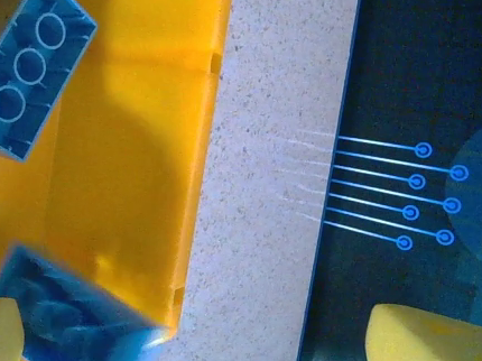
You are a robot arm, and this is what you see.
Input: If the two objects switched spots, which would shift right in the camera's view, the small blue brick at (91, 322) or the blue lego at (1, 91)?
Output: The blue lego.
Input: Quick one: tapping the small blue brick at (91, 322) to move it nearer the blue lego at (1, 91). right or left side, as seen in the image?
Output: Right.
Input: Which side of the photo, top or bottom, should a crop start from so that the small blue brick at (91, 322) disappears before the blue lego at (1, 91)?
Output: Bottom.
